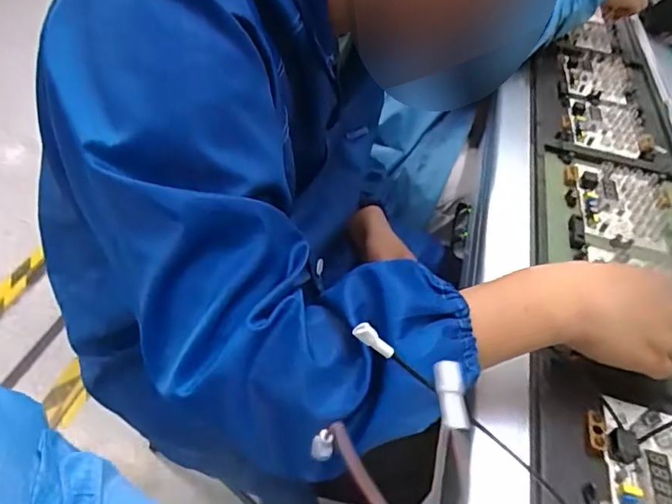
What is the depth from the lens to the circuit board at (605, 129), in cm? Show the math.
Edge pixels: (568, 118), (644, 129)
Physical span parallel to the image plane ≈ 11.0 cm
Span in the image = sqrt((644 - 568)^2 + (129 - 118)^2) = 77 px
Focal length ≈ 500 px
Distance from the camera = focal length * physical span / span in the image = 500 * 11.0 / 77 = 71.4 cm
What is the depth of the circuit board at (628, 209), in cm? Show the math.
Edge pixels: (578, 206), (671, 206)
Physical span parallel to the image plane ≈ 11.0 cm
Span in the image = 671 - 578 = 93 px
Distance from the camera = focal length * physical span / span in the image = 500 * 11.0 / 93 = 59.1 cm
